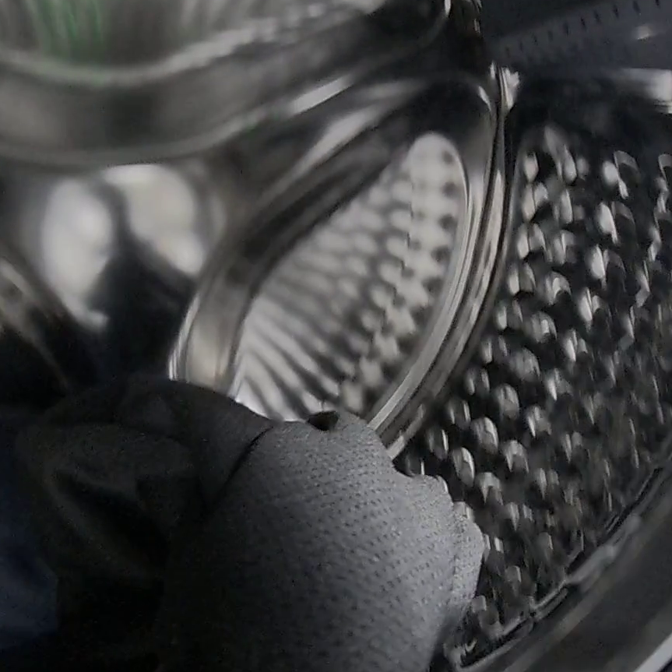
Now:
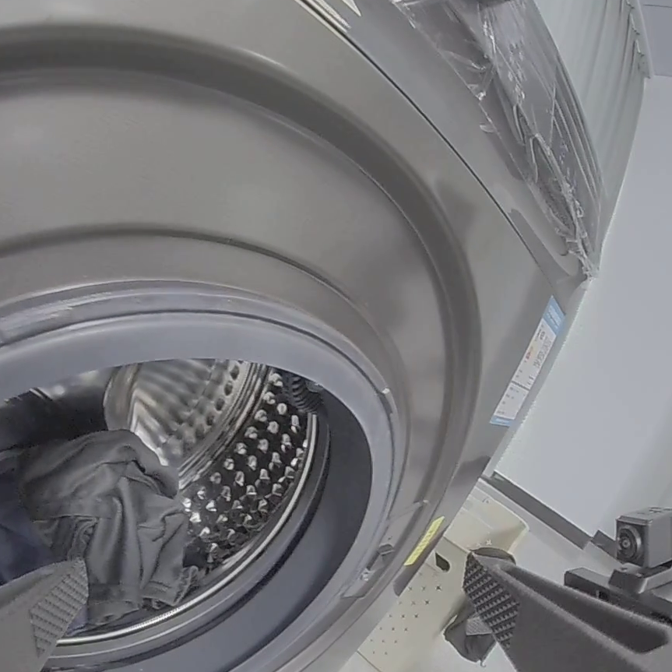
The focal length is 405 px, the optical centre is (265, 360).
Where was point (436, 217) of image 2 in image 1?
out of view
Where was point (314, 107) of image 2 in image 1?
out of view
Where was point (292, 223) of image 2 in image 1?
out of view
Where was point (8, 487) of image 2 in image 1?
out of view
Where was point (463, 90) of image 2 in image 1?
out of view
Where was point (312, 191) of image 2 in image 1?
out of view
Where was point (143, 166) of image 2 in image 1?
out of view
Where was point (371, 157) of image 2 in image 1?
out of view
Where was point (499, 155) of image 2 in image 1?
out of view
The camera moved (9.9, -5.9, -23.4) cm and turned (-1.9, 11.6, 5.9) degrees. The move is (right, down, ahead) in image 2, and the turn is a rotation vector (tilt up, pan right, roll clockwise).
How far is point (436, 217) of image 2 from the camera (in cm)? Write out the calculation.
In image 1: out of view, so can't triangulate
Depth ≈ 16.3 cm
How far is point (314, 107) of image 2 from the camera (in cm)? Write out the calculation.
In image 1: out of view, so can't triangulate
Depth ≈ 11.4 cm
